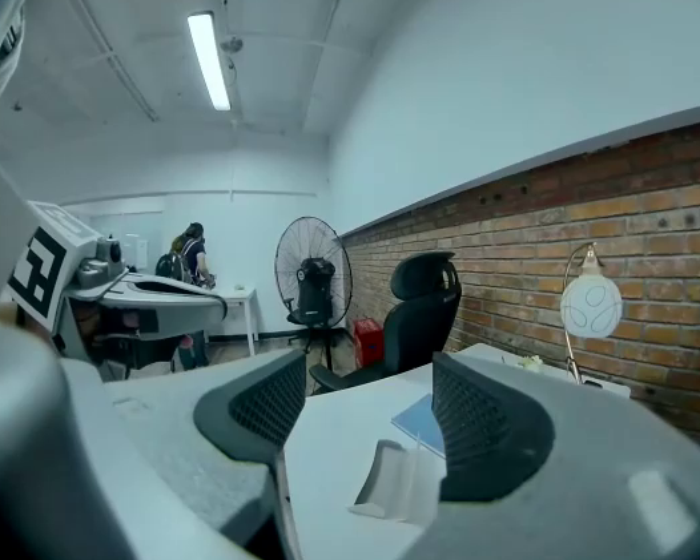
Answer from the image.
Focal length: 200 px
Question: What is the distance between the camera and the spot at pixel (212, 216)? Tell me briefly.
Answer: Estimated at 2.56 metres.

Question: What depth would a depth sensor at the camera report for the spot at pixel (506, 398)? Tell me briefly.
Answer: Roughly 0.05 metres from the viewpoint.

Question: Can you tell me which is farther away, the spot at pixel (241, 234) or the spot at pixel (321, 104)? Tell me briefly.
Answer: The spot at pixel (241, 234) is farther.

Question: What's the depth to the spot at pixel (465, 194)? Tell me briefly.
Answer: 0.82 metres, roughly.

